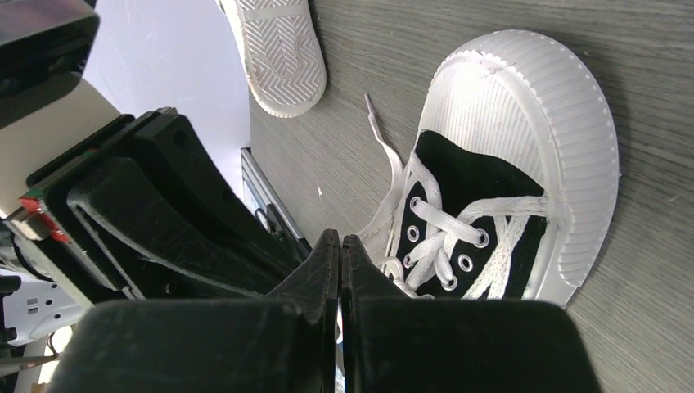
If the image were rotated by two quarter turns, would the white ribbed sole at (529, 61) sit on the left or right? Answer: left
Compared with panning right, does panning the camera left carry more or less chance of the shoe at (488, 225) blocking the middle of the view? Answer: less
